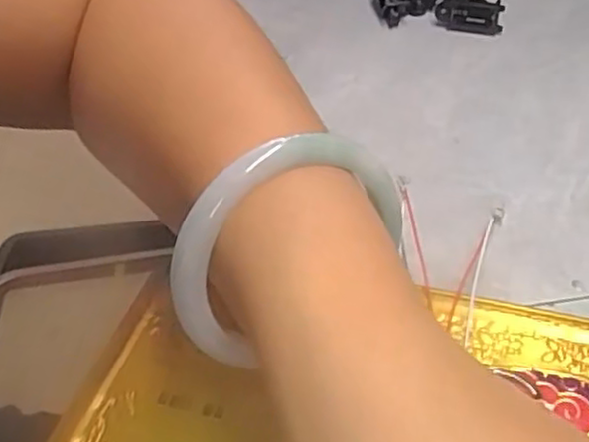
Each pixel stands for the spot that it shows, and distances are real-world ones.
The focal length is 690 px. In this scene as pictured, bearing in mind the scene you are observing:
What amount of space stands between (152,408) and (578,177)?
183 millimetres

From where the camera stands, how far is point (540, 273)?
0.250 meters

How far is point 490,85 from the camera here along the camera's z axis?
32.1cm

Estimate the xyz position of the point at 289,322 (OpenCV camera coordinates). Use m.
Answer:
(0.000, 0.020, 0.148)

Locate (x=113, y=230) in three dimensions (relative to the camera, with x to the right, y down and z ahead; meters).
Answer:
(-0.252, 0.007, 1.029)

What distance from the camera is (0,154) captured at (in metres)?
1.504

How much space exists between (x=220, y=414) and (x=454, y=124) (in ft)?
0.535

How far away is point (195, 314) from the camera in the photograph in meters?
0.185

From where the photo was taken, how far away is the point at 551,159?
0.285m

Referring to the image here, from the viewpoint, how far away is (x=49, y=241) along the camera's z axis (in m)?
0.986

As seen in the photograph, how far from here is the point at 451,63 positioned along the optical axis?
13.43 inches

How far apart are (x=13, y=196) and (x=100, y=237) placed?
608 mm

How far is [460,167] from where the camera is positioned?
28.7 centimetres

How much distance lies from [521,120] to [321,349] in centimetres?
20.0

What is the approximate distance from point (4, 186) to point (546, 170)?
1.426 m

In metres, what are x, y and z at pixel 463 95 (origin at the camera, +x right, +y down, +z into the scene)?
(0.082, -0.060, 0.319)

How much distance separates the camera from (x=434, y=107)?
0.317m
